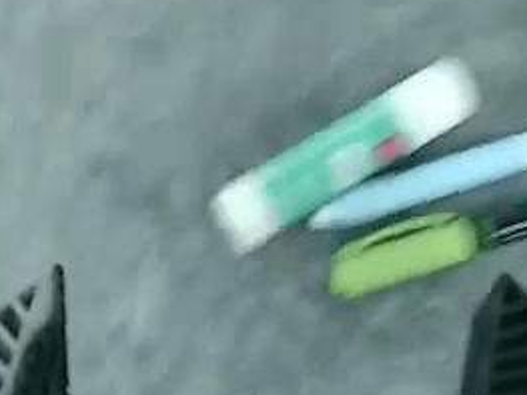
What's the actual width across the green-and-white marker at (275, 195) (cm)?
1.9 centimetres
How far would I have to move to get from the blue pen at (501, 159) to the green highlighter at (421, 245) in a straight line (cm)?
3.5 centimetres
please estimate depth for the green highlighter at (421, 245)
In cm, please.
25.7 centimetres
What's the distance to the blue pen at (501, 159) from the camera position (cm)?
26.2 centimetres
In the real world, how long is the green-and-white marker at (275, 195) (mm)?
87 millimetres
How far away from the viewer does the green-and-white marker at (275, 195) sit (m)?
0.269 metres
